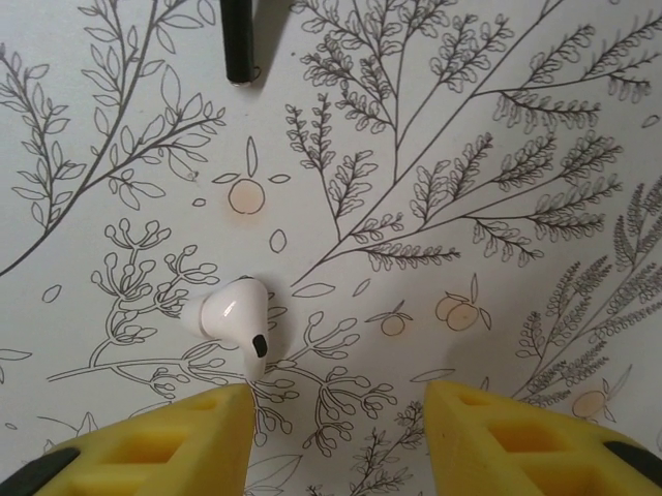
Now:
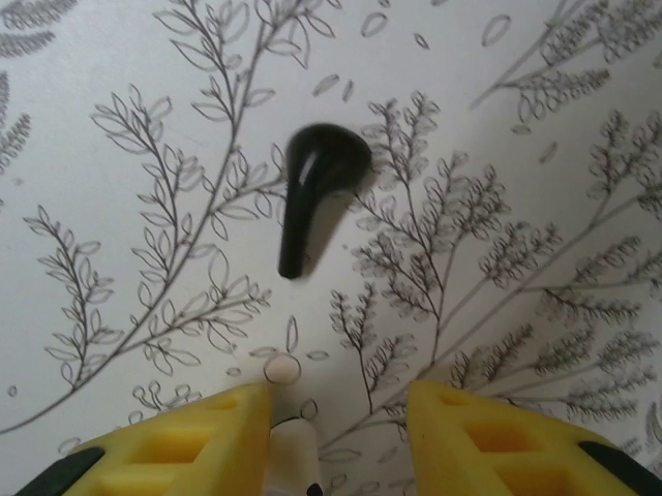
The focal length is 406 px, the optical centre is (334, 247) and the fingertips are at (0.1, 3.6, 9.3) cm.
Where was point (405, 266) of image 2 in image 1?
[357, 72]
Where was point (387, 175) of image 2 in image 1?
out of view
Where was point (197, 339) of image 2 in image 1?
[158, 166]
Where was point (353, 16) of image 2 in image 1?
out of view
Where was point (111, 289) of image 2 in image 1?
[67, 117]
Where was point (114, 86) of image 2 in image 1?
out of view
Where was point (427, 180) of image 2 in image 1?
out of view
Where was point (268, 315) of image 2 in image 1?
[225, 136]
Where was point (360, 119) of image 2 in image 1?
out of view
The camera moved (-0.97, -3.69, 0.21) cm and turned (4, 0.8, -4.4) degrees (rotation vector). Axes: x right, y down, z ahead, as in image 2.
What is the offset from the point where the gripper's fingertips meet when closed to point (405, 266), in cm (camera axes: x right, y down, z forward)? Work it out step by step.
In image 1: (357, 72)
Lens distortion: small
Without the rotation = (357, 72) rotated by (-4, -0.8, 4.4) degrees = (363, 107)
Disparity in y = 107 - 266 = -159 px
Pixels from centre = 107 - 247 = -140 px
Depth = (focal length * move down - pixels from centre * move ahead) / disparity = (406 * (-3.69) - (-140) * 0.21) / (-159) = (-1498.14 - (-29.4)) / (-159) = -1468.74 / (-159) = 9.2 cm
Right of the camera = (x - centre x) * depth / focal length = (405 - 334) * 9.2 / 406 = 1.6 cm
Down from the camera = (y - centre y) * depth / focal length = (266 - 247) * 9.2 / 406 = 0.4 cm
From the fingertips = (right, down, depth) - fingertips = (1.6, 0.4, 9.2) - (0.1, 3.6, 9.3) = (1.5, -3.2, -0.1) cm
Is that point where the fingertips would close? no
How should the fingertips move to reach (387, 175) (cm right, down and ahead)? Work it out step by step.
In image 1: out of view, so can't triangulate
Depth: about 8.5 cm
Right of the camera = (x - centre x) * depth / focal length = (387 - 334) * 8.5 / 406 = 1.1 cm
Down from the camera = (y - centre y) * depth / focal length = (175 - 247) * 8.5 / 406 = -1.5 cm
From the fingertips = (right, down, depth) - fingertips = (1.1, -1.5, 8.5) - (0.1, 3.6, 9.3) = (1.0, -5.1, -0.8) cm
Is that point where the fingertips would close? no
